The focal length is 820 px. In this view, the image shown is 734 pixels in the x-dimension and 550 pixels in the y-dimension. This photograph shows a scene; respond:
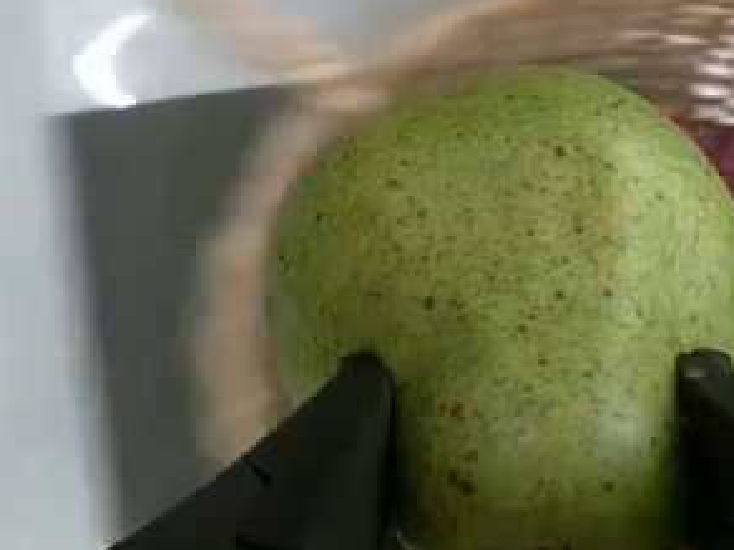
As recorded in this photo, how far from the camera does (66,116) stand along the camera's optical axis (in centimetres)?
43.8

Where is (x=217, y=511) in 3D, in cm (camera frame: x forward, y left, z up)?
(6.8, 1.2, -1.9)

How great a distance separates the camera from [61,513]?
1.224 ft

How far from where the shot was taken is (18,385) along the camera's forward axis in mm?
391

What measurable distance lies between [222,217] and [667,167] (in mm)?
336

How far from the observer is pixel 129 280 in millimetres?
410

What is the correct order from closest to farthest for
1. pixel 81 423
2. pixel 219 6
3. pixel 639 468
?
pixel 639 468 < pixel 81 423 < pixel 219 6

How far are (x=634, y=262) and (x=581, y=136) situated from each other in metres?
0.019

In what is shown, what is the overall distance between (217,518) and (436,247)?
0.167 ft

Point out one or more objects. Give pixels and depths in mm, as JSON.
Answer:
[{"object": "green pear", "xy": [516, 305], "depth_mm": 100}]

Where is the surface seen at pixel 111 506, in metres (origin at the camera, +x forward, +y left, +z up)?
(0.375, 0.110, -0.102)

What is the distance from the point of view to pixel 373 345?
108mm

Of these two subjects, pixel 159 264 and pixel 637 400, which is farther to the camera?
pixel 159 264

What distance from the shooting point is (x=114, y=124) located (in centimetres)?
43.9

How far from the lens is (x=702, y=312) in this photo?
0.104m

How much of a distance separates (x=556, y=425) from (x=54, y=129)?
1.301 feet

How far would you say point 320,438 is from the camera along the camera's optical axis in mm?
80
